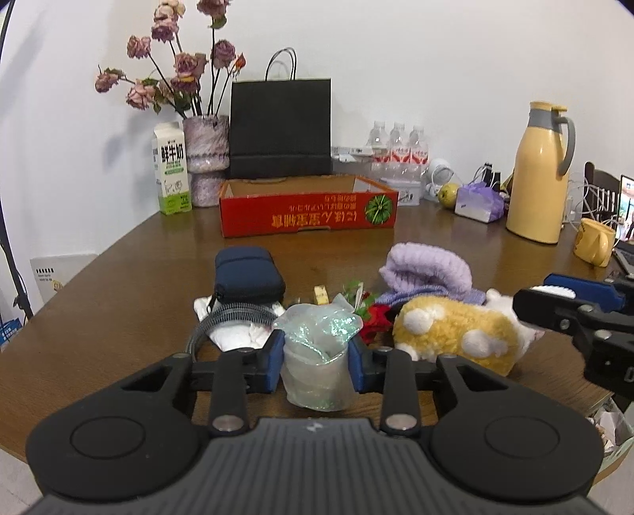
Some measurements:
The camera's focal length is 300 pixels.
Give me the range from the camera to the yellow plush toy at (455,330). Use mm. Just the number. 185
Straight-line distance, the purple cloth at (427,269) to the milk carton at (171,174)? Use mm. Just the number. 632
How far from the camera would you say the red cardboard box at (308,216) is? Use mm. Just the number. 512
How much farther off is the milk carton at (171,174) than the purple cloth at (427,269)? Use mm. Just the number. 363
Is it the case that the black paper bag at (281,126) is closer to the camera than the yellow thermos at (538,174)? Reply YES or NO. NO
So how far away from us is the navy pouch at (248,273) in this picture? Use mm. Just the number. 299
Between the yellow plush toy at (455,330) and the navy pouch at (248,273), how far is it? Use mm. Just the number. 205
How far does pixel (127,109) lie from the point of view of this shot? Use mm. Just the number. 685
